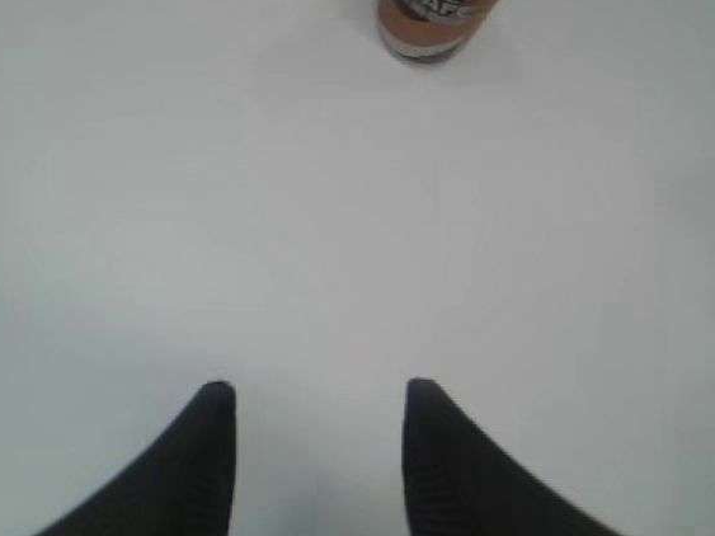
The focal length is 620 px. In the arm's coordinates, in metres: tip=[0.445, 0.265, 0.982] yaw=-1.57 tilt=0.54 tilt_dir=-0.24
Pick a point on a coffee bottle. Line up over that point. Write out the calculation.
Coffee bottle: at (431, 15)
Spot straight below the gripper: (256, 381)
Gap right in the image ≈ 0.082 m
Gap up in the image ≈ 0.189 m
Image right, in the arm's axes = (cos(yaw), sin(yaw)) = (cos(-1.57), sin(-1.57)) = (0.001, -1.000)
Image up, in the arm's axes = (-sin(yaw), cos(yaw)) = (1.000, 0.001)
Move = gap right * image right + gap up * image up = 0.082 * (0.001, -1.000) + 0.189 * (1.000, 0.001) = (0.189, -0.082) m
New position = tip + move = (0.445, 0.265) + (0.189, -0.082) = (0.634, 0.183) m
Length of the move = sqrt(0.189^2 + (-0.082)^2) = 0.206 m
Lined up to begin with (within 0.02 m)? 0.206 >= 0.02, so no
